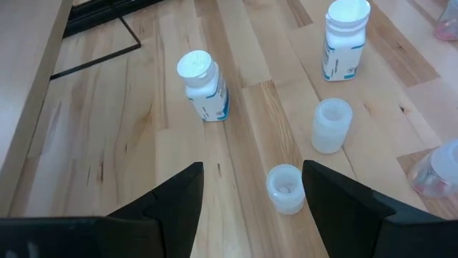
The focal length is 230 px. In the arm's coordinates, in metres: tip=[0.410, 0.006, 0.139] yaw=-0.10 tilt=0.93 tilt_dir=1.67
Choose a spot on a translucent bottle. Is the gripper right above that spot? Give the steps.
Translucent bottle: pixel (287, 188)
Spot straight below the gripper: (278, 226)
Gap right in the picture ≈ 0.013 m
Gap up in the picture ≈ 0.018 m
Picture right, in the arm's axes = (cos(yaw), sin(yaw)) = (cos(-0.10), sin(-0.10)) = (0.995, -0.100)
Picture up, in the arm's axes = (-sin(yaw), cos(yaw)) = (0.100, 0.995)
Move = gap right × picture right + gap up × picture up = 0.013 × (0.995, -0.100) + 0.018 × (0.100, 0.995) = (0.015, 0.017) m
Target = tip + move = (0.410, 0.006) + (0.015, 0.017) = (0.425, 0.023) m
Length of the move = √(0.015² + 0.017²) = 0.023 m
Lined up (within 0.02 m)? 0.023 ≥ 0.02, so no
